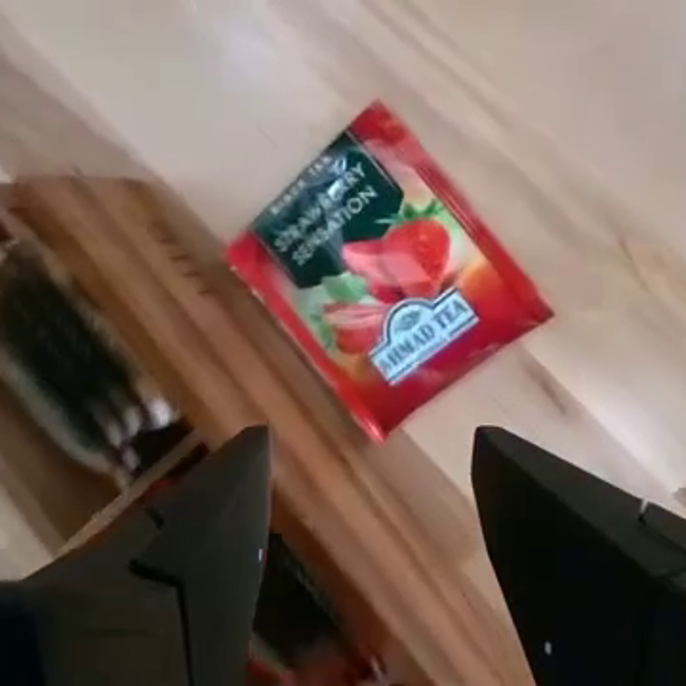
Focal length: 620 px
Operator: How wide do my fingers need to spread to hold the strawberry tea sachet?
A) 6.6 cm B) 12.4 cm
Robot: A
